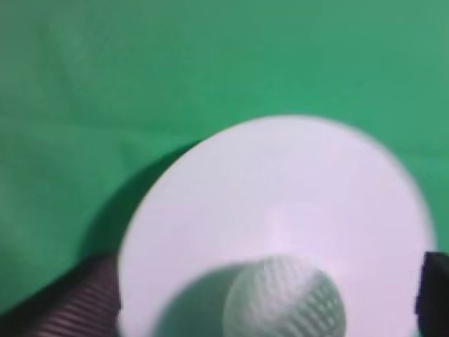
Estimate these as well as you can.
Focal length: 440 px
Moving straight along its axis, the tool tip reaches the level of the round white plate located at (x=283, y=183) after 6cm.
